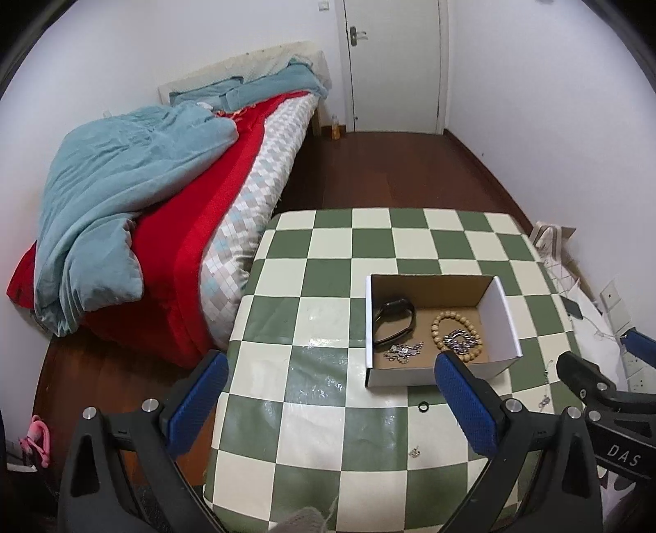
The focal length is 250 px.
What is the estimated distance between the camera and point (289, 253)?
445 mm

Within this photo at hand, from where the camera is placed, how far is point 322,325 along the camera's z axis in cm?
34.9

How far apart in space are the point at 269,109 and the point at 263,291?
1.232 metres

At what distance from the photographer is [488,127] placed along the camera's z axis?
1.220 m

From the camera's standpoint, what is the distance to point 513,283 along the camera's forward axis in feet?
1.176

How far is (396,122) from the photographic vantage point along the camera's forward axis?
1.971 meters

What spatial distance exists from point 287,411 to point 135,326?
482 mm

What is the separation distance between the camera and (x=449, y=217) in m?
0.478

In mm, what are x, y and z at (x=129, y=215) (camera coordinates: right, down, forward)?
(-465, -144, 434)

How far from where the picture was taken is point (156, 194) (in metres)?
0.495

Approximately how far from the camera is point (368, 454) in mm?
232

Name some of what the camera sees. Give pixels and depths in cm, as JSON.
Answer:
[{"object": "box", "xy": [441, 328], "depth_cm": 32.4}]

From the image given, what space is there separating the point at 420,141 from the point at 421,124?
10.49 inches

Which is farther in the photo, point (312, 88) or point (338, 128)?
point (338, 128)

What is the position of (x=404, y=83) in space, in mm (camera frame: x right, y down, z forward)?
(652, -1699, 1638)

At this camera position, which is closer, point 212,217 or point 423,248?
point 423,248

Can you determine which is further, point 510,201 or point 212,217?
point 510,201

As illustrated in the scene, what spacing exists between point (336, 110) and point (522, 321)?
2.257 meters
